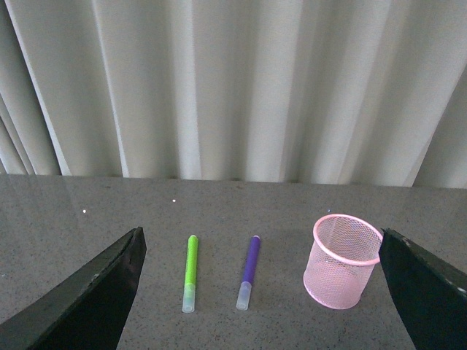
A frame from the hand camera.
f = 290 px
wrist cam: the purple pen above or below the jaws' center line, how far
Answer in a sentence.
You need 26.5 centimetres down.
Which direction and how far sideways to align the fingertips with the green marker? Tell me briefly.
For the green marker: 7.3 centimetres to the left.
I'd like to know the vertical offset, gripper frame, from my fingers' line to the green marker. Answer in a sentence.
Offset is 25.7 centimetres down.
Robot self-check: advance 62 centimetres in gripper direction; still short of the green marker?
No
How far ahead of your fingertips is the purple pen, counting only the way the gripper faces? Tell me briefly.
Looks like 22.1 centimetres.
